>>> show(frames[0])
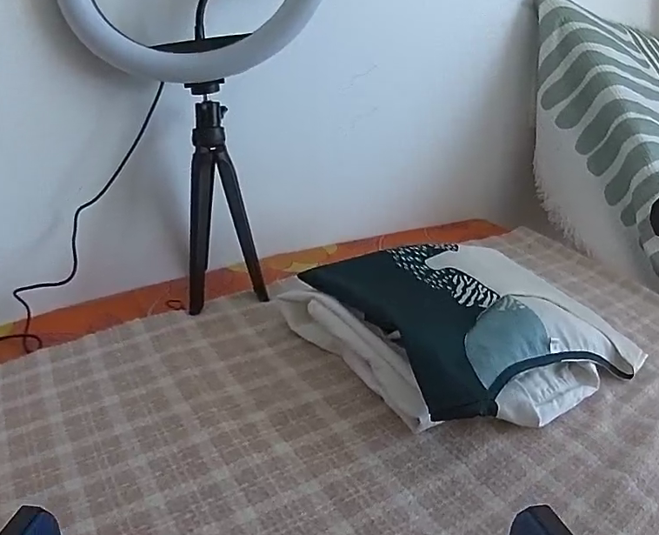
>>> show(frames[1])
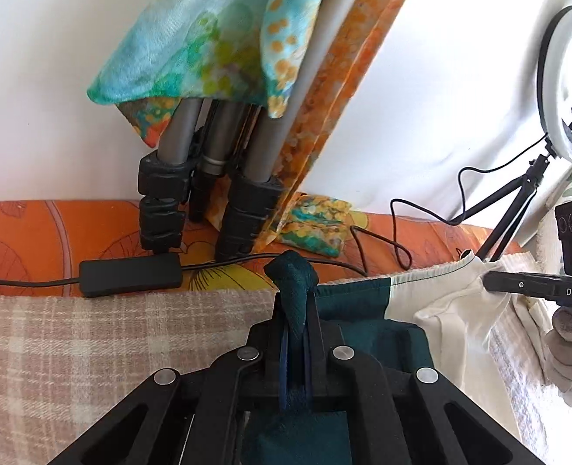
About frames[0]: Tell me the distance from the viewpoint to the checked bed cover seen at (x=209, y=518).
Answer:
~26.3 centimeters
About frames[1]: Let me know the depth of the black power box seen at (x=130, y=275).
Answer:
~13.0 centimeters
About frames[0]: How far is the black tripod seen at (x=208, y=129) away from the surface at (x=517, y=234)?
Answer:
~45.1 centimeters
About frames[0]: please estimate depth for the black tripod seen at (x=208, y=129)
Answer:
~45.2 centimeters
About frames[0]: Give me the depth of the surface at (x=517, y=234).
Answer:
~70.9 centimeters
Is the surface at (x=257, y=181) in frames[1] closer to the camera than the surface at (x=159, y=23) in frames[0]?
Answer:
Yes
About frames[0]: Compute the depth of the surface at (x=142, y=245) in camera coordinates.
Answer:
~51.6 centimeters
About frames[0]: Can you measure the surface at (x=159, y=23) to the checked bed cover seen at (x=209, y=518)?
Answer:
~41.4 centimeters
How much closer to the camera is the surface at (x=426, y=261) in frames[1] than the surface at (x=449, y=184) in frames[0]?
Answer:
46.0 centimeters
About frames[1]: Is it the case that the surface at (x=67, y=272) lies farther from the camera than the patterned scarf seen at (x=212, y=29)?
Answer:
Yes
